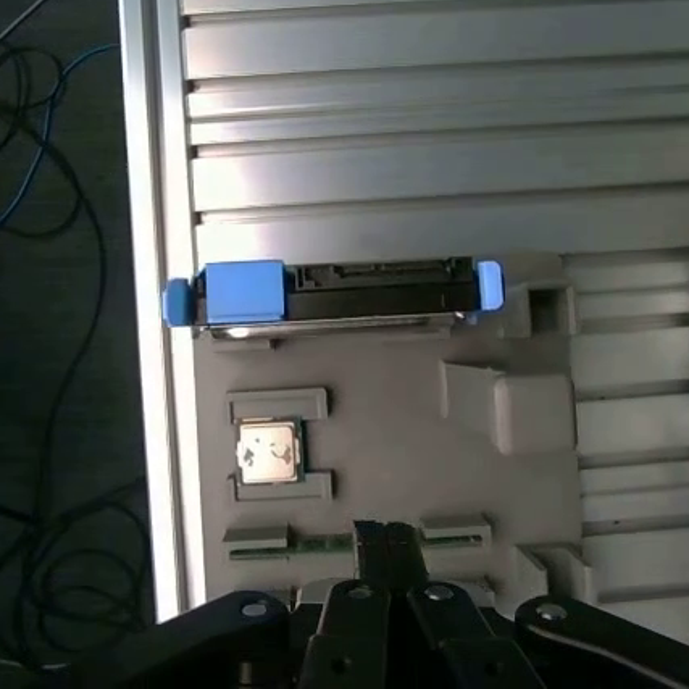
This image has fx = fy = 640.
Q1. With fake shallow focus locked on the nearest part of the scene, which of the disk or the square processor chip at pixel (270, 452) would look softer?
A1. the square processor chip

Q2. If a point cloud filter discards everything nearer than a cutoff distance, which of the disk or the square processor chip at pixel (270, 452) could survive while the other is cut?
A2. the square processor chip

Q3. With y growing downward, would a filter keeping objects whose y is smaller than the y of the square processor chip at pixel (270, 452) keep the disk?
A3. yes

